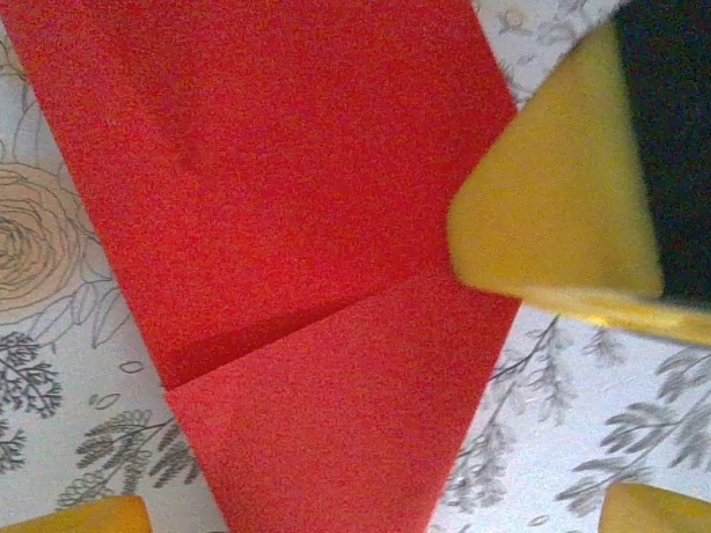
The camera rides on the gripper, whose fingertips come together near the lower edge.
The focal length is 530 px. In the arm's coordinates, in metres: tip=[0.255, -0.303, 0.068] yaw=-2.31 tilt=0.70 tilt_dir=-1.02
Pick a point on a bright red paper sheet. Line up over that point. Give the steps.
Bright red paper sheet: at (271, 153)
Where the gripper would land: (350, 501)
Gap right in the picture: about -0.019 m
Gap up in the picture: about 0.084 m
Picture right, in the arm's axes = (cos(yaw), sin(yaw)) = (cos(-2.31), sin(-2.31)) = (-0.674, -0.739)
Picture up, in the arm's axes = (-sin(yaw), cos(yaw)) = (0.739, -0.674)
Move = gap right * picture right + gap up * picture up = -0.019 * (-0.674, -0.739) + 0.084 * (0.739, -0.674) = (0.075, -0.043) m
Goal = tip + move = (0.255, -0.303) + (0.075, -0.043) = (0.330, -0.346) m
Length of the move = sqrt(0.075^2 + (-0.043)^2) = 0.086 m
Lined up already (within 0.02 m)? 0.086 >= 0.02, so no
